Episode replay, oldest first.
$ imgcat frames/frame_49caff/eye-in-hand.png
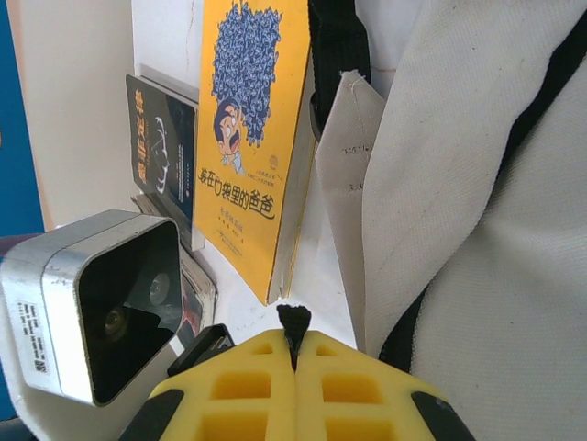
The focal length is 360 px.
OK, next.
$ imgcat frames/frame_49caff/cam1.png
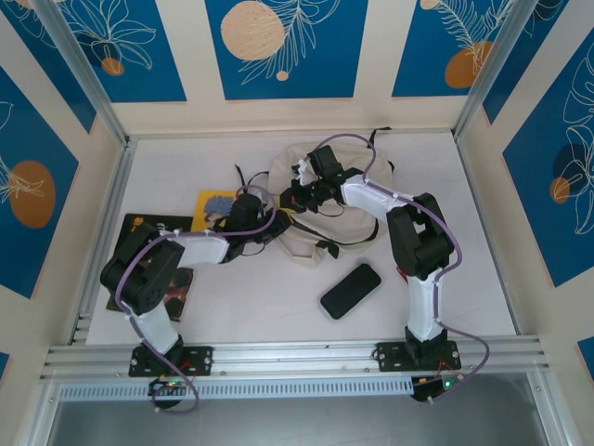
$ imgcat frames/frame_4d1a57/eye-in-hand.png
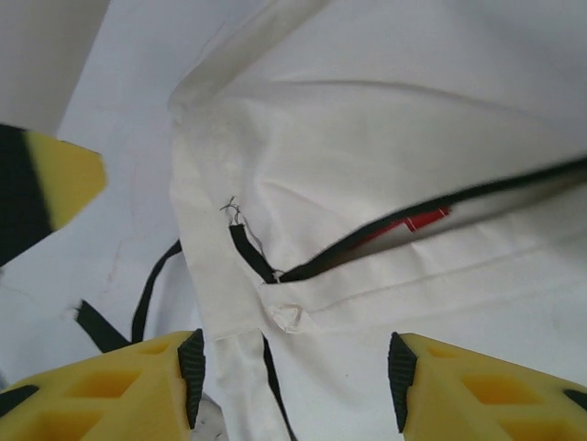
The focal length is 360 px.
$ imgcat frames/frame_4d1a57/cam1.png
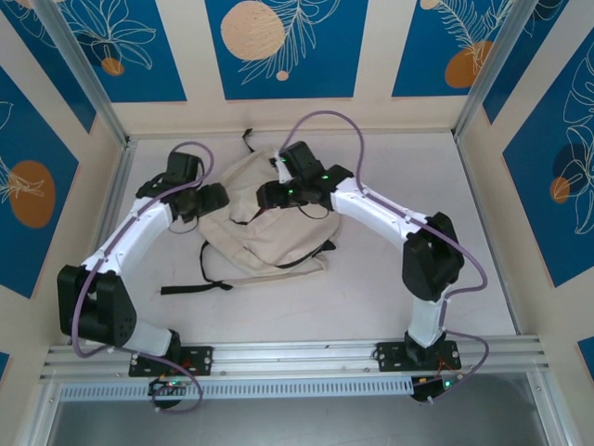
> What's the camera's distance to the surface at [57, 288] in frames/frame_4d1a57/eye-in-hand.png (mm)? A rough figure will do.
422 mm from the camera.
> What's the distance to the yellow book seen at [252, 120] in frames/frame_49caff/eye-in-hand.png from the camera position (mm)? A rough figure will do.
It's about 246 mm away.
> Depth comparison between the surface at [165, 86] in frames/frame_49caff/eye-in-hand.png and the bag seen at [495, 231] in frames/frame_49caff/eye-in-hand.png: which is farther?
I think the surface at [165, 86] in frames/frame_49caff/eye-in-hand.png.
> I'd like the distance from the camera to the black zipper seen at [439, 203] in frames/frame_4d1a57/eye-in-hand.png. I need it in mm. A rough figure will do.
The depth is 180 mm.
